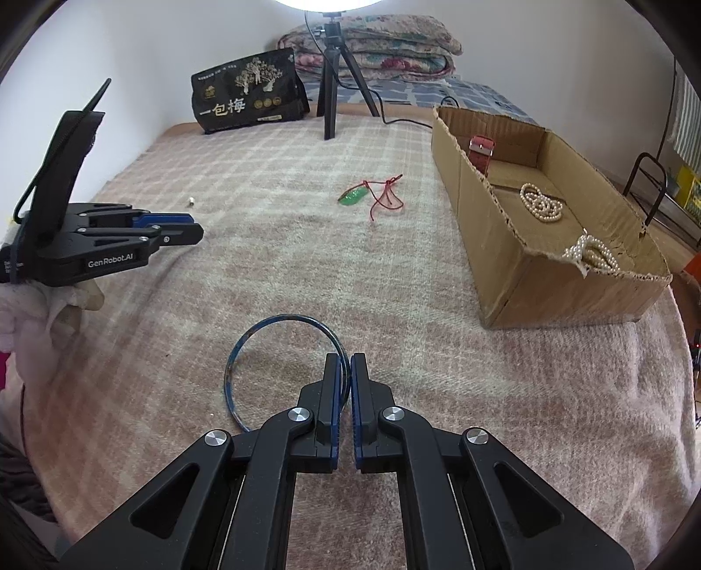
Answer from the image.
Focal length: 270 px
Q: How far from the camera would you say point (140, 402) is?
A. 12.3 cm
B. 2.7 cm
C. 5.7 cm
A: A
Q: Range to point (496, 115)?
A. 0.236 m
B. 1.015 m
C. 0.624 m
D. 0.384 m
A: A
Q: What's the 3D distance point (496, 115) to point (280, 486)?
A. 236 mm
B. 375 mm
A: B
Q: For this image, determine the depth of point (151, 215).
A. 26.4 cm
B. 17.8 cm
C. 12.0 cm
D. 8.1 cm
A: B
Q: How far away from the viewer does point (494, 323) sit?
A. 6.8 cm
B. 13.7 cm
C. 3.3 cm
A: B
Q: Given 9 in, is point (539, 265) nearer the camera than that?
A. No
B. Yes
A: B
